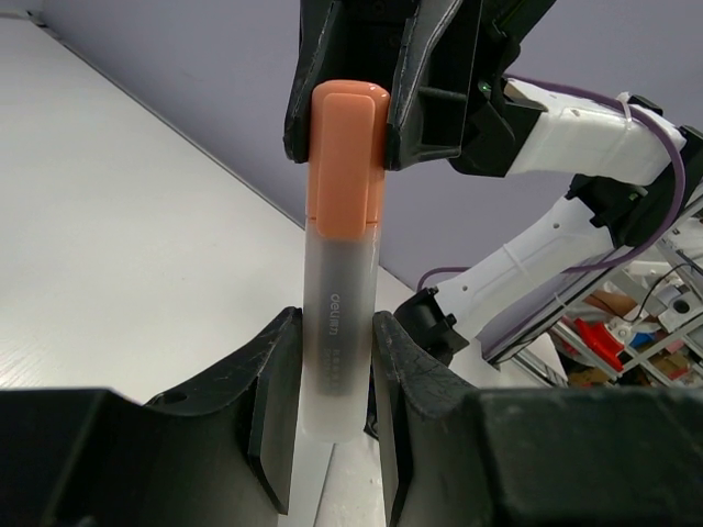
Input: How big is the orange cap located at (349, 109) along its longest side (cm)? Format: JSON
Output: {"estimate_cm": 4.5}
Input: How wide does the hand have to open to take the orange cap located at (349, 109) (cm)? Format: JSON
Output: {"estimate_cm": 2.2}
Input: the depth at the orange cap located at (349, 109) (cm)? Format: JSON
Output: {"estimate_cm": 11.8}
